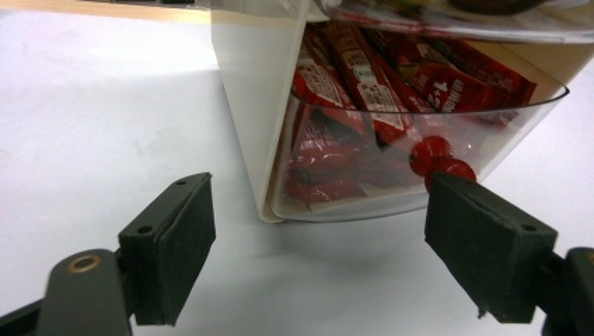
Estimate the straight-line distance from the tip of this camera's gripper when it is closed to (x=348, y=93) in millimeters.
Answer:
38

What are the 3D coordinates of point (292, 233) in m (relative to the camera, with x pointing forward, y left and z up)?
(0.148, 0.002, -0.032)

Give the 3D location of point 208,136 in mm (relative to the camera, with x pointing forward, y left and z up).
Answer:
(182, 53, 19)

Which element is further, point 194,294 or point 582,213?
point 582,213

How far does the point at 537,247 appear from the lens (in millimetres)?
64

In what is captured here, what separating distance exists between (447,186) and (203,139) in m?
0.14

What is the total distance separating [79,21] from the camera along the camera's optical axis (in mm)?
243

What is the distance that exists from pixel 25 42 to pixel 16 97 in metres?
0.07

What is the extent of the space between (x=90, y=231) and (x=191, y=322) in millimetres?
60

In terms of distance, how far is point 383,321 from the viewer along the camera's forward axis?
127 mm

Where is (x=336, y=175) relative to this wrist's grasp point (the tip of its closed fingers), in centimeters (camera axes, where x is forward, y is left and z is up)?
(0.8, -0.6, 0.3)

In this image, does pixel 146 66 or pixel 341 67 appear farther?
pixel 146 66

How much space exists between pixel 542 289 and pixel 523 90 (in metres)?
0.09

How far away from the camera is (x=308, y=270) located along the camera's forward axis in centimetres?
13.6

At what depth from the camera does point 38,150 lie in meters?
0.15

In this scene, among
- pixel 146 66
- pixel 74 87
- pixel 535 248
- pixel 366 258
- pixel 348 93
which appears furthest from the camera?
pixel 146 66

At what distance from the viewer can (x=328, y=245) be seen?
0.482 feet

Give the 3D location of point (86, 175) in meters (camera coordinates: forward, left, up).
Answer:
(0.148, 0.103, -0.004)

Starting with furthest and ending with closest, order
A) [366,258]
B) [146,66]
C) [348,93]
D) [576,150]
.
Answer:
1. [576,150]
2. [146,66]
3. [366,258]
4. [348,93]

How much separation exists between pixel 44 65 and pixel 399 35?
226 mm

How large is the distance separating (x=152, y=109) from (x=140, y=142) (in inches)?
1.18

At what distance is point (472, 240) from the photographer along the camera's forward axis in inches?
3.02

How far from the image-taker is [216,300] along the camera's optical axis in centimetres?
12.1

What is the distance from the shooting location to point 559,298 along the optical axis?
6.2 cm

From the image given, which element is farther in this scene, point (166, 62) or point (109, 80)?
point (166, 62)

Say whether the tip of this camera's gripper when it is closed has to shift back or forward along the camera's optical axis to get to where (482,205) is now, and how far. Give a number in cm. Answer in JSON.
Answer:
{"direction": "back", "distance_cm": 3.7}

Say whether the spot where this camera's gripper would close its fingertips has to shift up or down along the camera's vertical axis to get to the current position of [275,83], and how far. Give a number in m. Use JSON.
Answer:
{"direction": "up", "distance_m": 0.031}
